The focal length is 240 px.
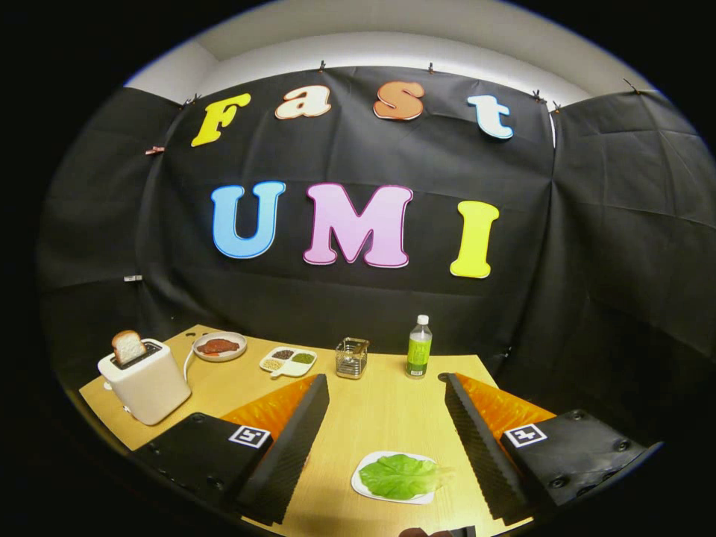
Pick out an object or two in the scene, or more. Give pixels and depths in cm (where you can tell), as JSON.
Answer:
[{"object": "white divided dish", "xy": [289, 362], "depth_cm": 67.7}, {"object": "small white tray", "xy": [359, 484]}, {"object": "round plate", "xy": [236, 339], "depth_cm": 79.6}, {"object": "green leaf", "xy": [398, 477]}, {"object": "green bottle", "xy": [420, 347], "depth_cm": 58.6}, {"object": "white toaster", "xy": [145, 380]}]

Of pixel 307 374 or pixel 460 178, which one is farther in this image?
pixel 460 178

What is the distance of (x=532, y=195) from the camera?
727mm

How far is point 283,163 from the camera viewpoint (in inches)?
31.15

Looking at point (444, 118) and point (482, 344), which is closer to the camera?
point (444, 118)

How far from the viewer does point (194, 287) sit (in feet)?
2.966

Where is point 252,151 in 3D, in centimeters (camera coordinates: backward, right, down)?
(-79.4, -43.2, -52.2)

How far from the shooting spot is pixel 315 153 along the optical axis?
77.5 centimetres

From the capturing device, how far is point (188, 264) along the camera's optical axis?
2.918ft

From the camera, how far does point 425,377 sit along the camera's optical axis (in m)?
0.602

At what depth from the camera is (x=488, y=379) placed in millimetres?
548

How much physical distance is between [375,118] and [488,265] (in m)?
0.746

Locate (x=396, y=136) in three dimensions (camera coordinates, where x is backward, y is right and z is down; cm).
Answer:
(-74.0, 11.6, -53.6)

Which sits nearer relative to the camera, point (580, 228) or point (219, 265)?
point (580, 228)

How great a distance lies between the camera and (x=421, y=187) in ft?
2.493

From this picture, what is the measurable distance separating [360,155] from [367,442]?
0.927 meters

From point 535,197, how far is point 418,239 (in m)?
0.526

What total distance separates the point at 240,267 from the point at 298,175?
439mm
